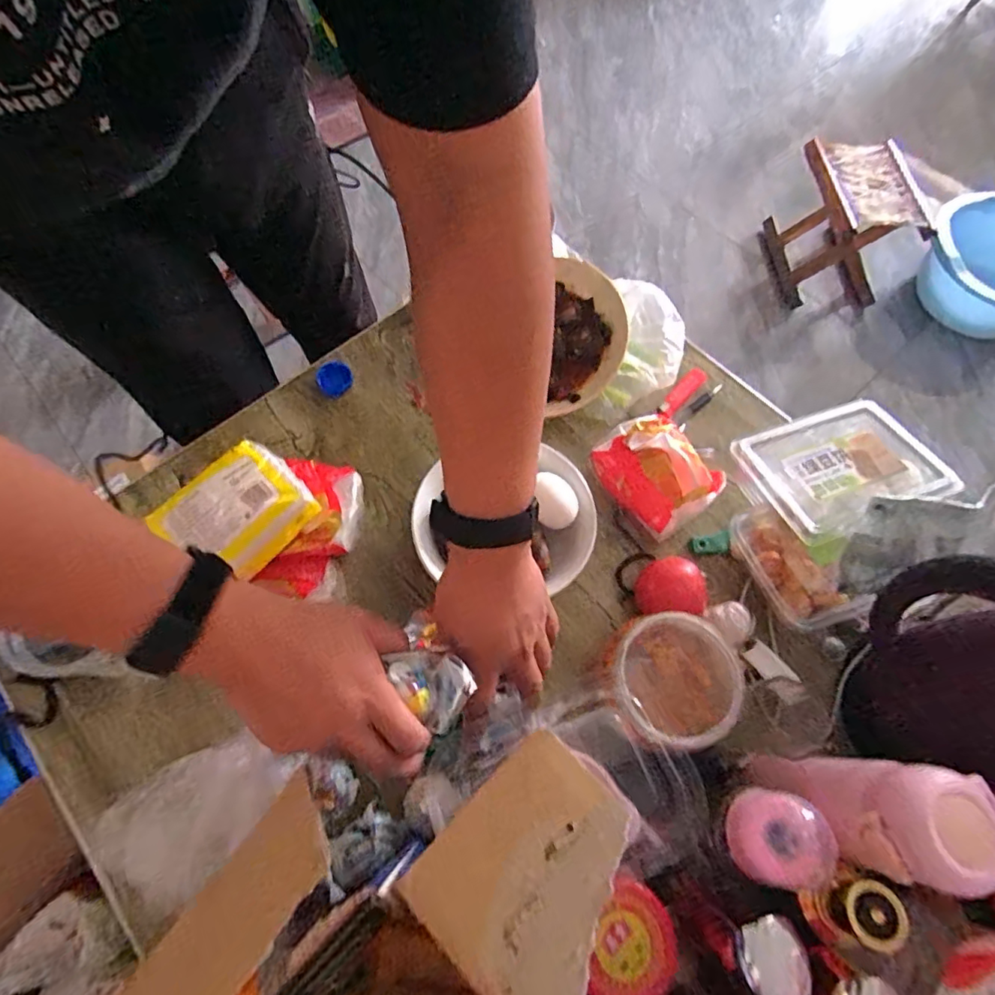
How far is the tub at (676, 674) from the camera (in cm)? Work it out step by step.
Edges: (675, 612), (675, 752)
Physical size ≈ 12.0 cm
Size in the image = 752 - 612 = 140 px
Focal length ≈ 550 px
Distance from the camera = focal length × physical size / size in the image = 550 × 12.0 / 140 = 47.1 cm
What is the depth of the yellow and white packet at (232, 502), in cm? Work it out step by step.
Edges: (179, 547), (277, 456)
Physical size ≈ 12.4 cm
Size in the image = √((277 - 179)² + (547 - 456)²) = 134 px
Distance from the camera = focal length × physical size / size in the image = 550 × 12.4 / 134 = 50.9 cm
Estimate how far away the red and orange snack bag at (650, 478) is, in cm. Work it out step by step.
Edges: (614, 429), (698, 515)
Physical size ≈ 12.4 cm
Size in the image = √((698 - 614)² + (515 - 429)²) = 120 px
Distance from the camera = focal length × physical size / size in the image = 550 × 12.4 / 120 = 56.8 cm
